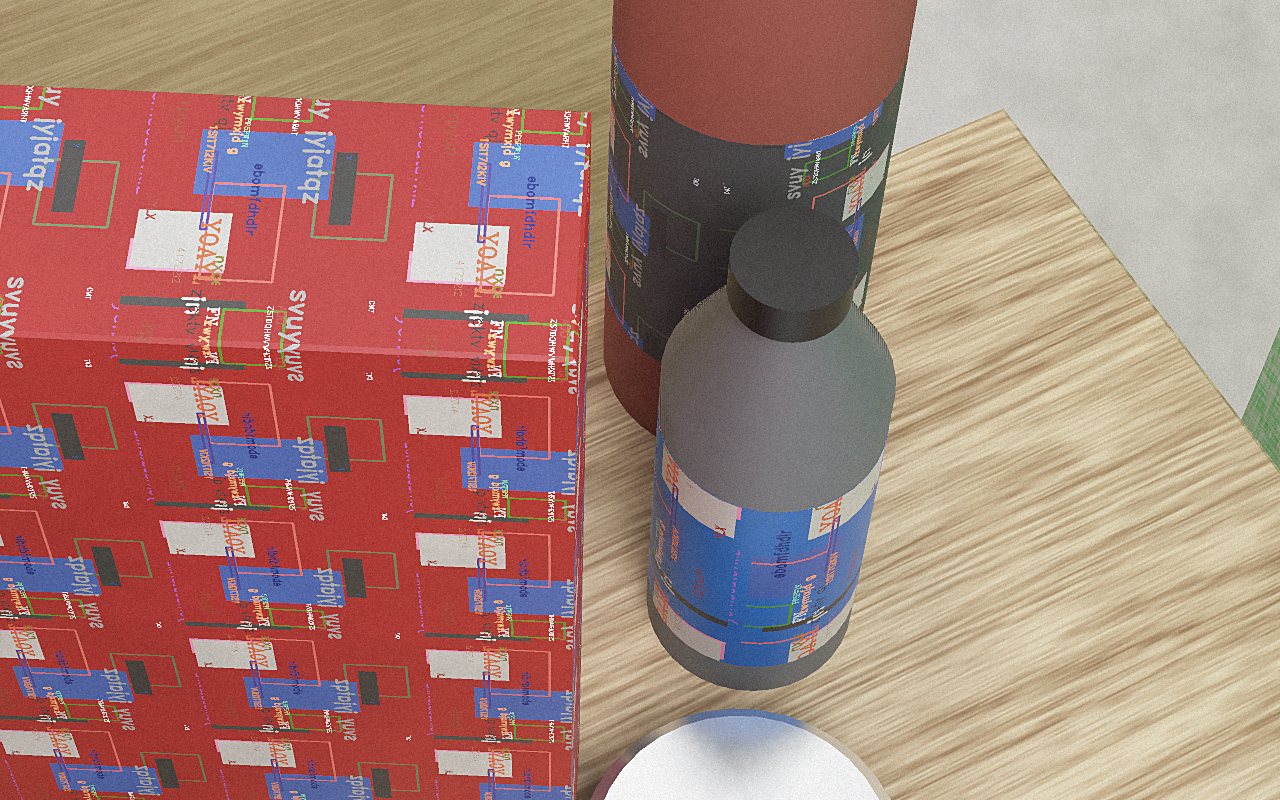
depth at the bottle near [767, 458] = 64.1 cm
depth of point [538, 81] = 116.7 cm
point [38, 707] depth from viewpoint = 59.5 cm
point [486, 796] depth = 62.7 cm
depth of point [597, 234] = 128.9 cm
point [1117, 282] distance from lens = 82.1 cm
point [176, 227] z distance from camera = 48.0 cm
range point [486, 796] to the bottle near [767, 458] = 10.5 cm
